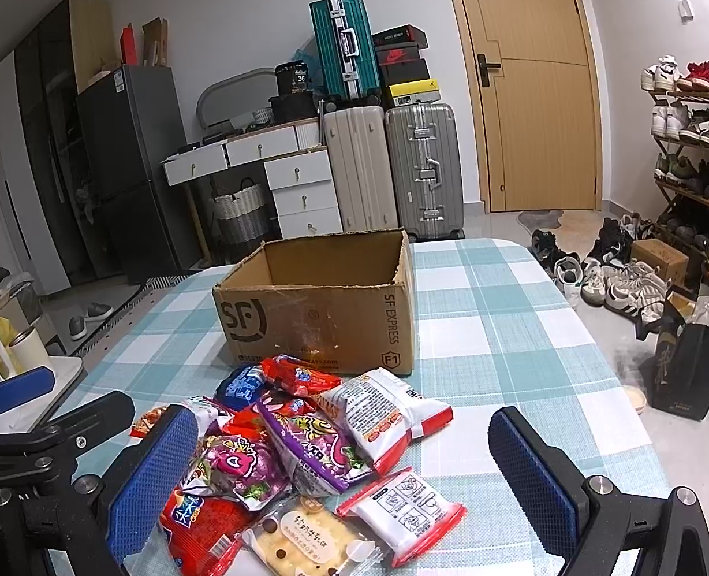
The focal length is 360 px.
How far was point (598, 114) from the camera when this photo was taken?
1.792 metres

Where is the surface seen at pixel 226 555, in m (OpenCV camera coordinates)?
(-0.088, 0.185, 0.183)

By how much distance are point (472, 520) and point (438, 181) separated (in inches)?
66.51

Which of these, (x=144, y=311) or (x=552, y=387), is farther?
(x=144, y=311)

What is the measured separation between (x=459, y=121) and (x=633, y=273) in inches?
55.41

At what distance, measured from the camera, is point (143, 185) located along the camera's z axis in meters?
1.811

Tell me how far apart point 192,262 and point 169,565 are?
2217 mm

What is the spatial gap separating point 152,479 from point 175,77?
105.97 inches

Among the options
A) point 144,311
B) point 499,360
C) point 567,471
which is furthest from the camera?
point 144,311

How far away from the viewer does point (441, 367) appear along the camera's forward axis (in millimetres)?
345

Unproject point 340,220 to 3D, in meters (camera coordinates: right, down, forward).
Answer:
(-0.074, -0.359, 1.881)

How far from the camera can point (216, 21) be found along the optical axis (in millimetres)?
1742

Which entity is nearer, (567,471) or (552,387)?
(567,471)

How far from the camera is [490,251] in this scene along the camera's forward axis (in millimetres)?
576

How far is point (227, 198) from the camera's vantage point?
183.4 centimetres

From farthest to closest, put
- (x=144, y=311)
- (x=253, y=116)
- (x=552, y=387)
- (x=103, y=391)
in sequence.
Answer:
(x=253, y=116) > (x=144, y=311) > (x=103, y=391) > (x=552, y=387)

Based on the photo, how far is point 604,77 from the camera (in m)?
1.651

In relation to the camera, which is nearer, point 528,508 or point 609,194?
point 528,508

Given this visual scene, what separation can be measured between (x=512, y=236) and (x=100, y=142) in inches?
101.48

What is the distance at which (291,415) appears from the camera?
27.5 cm

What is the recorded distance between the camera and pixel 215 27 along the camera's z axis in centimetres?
176.1

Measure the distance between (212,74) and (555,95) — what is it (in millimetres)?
2253

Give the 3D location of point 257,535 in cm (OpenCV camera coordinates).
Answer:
(-6.5, 16.8, 19.2)
